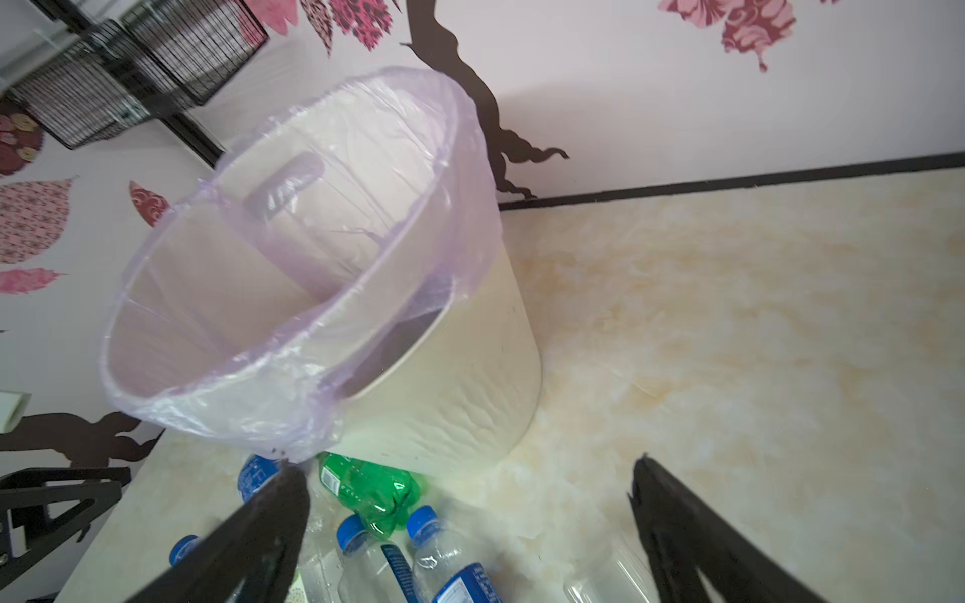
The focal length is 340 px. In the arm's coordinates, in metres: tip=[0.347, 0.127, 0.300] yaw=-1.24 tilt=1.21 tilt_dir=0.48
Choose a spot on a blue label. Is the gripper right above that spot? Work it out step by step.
Blue label: at (474, 579)
Going straight down, the gripper lands at: (586, 557)
Gap right in the image ≈ -0.089 m
Gap up in the image ≈ -0.013 m
Image right, in the arm's axes = (cos(yaw), sin(yaw)) = (cos(-1.24), sin(-1.24)) = (0.325, -0.946)
Image up, in the arm's axes = (-sin(yaw), cos(yaw)) = (0.946, 0.325)
Move = gap right · image right + gap up · image up = -0.089 · (0.325, -0.946) + (-0.013) · (0.946, 0.325) = (-0.041, 0.080) m
Target = tip + move = (0.347, 0.127) + (-0.041, 0.080) = (0.306, 0.207) m
Length of the move = √((-0.041)² + 0.080²) = 0.090 m
Lined up (within 0.02 m)? 0.090 ≥ 0.02, so no
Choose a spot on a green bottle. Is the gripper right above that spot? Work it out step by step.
Green bottle: at (377, 491)
Going straight down, the gripper lands at: (586, 557)
Gap right in the image ≈ -0.191 m
Gap up in the image ≈ 0.055 m
Image right, in the arm's axes = (cos(yaw), sin(yaw)) = (cos(-1.24), sin(-1.24)) = (0.325, -0.946)
Image up, in the arm's axes = (-sin(yaw), cos(yaw)) = (0.946, 0.325)
Move = gap right · image right + gap up · image up = -0.191 · (0.325, -0.946) + 0.055 · (0.946, 0.325) = (-0.010, 0.199) m
Target = tip + move = (0.347, 0.127) + (-0.010, 0.199) = (0.337, 0.326) m
Length of the move = √((-0.010)² + 0.199²) = 0.199 m
Lined up (within 0.02 m)? 0.199 ≥ 0.02, so no
